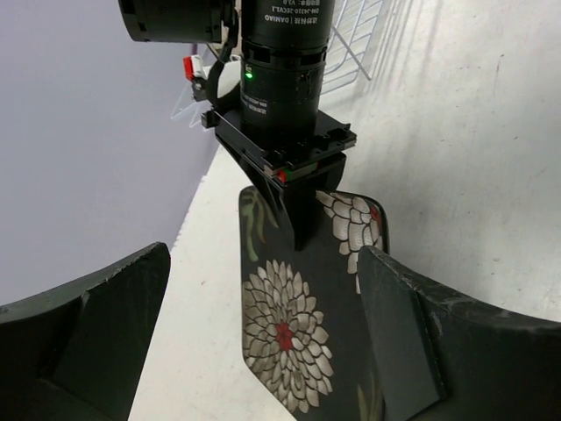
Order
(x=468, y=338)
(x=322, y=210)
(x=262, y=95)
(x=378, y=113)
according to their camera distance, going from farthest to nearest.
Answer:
(x=378, y=113) → (x=322, y=210) → (x=262, y=95) → (x=468, y=338)

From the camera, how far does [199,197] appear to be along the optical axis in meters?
0.695

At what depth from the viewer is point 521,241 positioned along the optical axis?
0.726 ft

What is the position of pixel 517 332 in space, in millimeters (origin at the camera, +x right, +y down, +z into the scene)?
(36, 18, 51)

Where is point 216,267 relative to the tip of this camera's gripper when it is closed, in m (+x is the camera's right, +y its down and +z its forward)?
(-0.081, 0.063, 0.368)

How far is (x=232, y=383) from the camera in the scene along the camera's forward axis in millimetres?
375

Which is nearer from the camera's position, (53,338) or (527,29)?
(53,338)

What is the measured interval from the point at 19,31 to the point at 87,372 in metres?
0.702

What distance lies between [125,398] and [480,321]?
0.105 meters

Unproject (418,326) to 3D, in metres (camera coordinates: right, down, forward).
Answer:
(0.036, 0.028, 0.086)

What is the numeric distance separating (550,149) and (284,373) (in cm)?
27.0

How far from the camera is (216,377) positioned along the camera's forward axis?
40.3 centimetres

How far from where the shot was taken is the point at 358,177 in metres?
0.366

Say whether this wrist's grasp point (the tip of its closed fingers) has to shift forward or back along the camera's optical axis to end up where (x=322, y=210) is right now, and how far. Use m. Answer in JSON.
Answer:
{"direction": "forward", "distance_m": 0.100}

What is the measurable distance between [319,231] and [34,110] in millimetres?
578

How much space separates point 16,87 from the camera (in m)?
0.564

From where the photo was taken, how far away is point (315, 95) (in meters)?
0.231

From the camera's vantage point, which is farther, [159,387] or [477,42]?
[159,387]

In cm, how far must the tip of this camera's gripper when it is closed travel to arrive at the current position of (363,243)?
9.1

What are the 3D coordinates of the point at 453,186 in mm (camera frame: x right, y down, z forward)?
(145, -22, 276)

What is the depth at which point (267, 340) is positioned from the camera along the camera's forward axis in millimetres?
331

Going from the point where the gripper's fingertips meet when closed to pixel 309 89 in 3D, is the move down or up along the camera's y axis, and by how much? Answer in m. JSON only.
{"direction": "up", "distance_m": 0.098}

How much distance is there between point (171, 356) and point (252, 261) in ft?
0.869

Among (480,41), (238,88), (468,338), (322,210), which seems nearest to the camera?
(468,338)

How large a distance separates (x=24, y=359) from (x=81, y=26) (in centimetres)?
73.8

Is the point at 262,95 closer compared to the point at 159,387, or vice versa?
the point at 262,95

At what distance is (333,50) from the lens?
1.730ft
